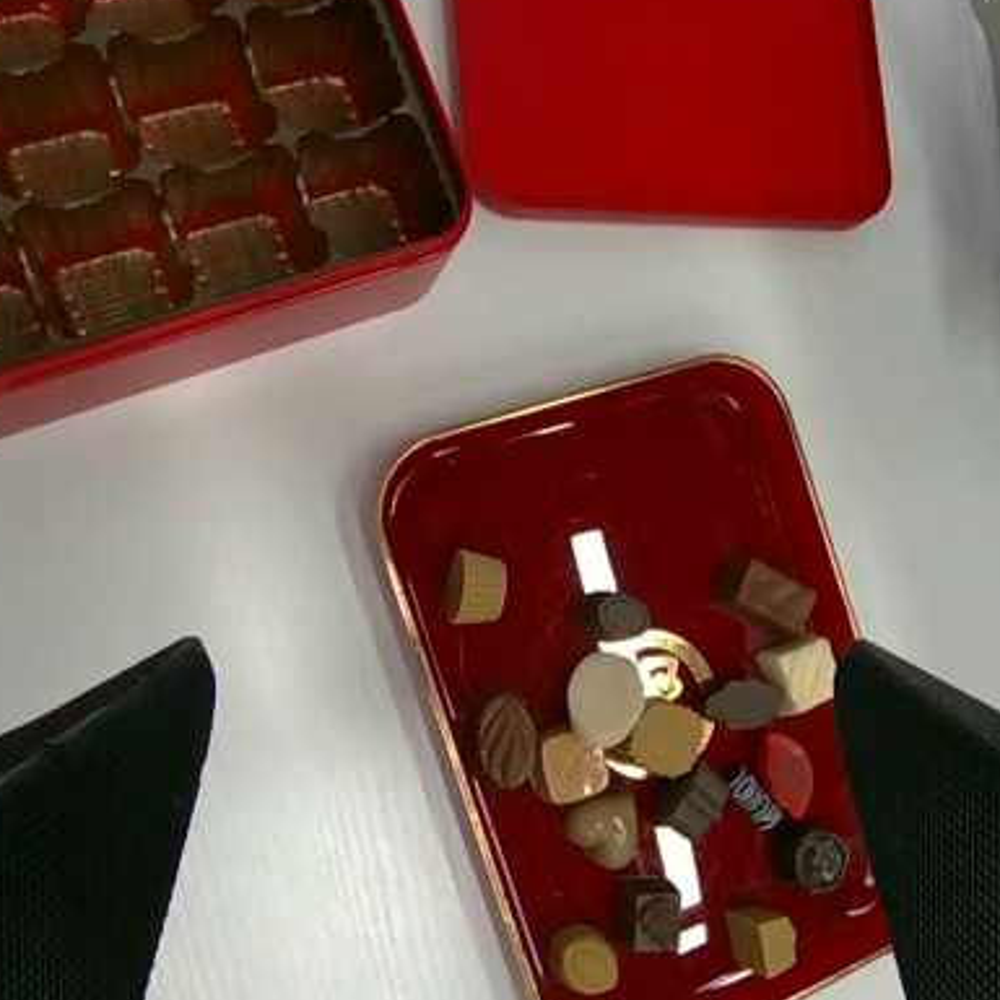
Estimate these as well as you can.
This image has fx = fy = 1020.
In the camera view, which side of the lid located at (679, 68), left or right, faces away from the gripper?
right

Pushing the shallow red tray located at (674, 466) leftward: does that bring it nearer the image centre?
yes

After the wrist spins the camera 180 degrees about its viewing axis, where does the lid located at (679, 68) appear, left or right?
left

